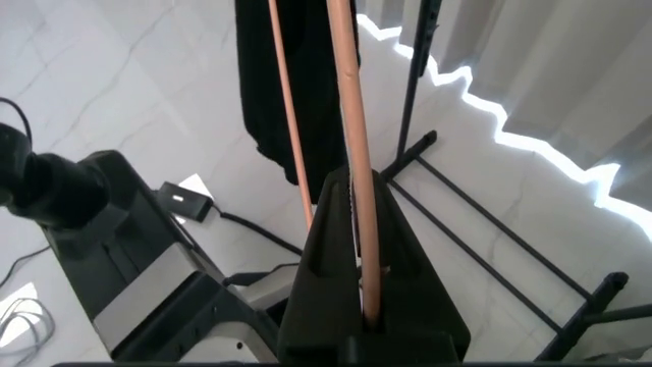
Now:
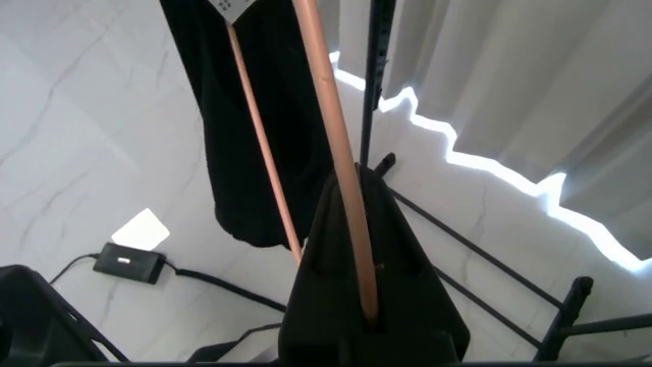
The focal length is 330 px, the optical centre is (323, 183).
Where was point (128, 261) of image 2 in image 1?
[181, 199]
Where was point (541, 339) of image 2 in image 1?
[562, 325]
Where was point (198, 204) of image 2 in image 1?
[247, 157]
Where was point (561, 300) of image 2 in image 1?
[591, 291]
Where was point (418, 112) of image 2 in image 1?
[470, 90]
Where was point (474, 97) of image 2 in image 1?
[527, 78]
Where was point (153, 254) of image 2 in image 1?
[202, 197]
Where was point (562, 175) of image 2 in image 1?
[617, 165]
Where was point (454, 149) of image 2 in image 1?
[504, 129]
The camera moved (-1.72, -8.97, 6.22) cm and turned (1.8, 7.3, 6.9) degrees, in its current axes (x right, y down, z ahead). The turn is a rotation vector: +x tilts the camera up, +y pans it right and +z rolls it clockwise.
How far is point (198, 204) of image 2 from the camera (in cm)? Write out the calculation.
Match in image 1: (247, 157)
Lens distortion: small
With the camera's turn undone = (247, 157) rotated by (-1.8, -7.3, -6.9) degrees = (199, 179)
Shift in y = 179 − 204 = -25 px
Pixels from centre = 179 − 183 = -4 px
Depth = (focal length × move down − pixels from centre × move ahead) / shift = (330 × (-8.97) − (-4) × 6.22) / (-25) = (-2960.1 − (-24.88)) / (-25) = -2935.22 / (-25) = 117.4 cm
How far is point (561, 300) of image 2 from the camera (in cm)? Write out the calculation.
Match in image 1: (591, 291)
Lens distortion: too large to triangulate
Estimated depth ≈ 95.2 cm
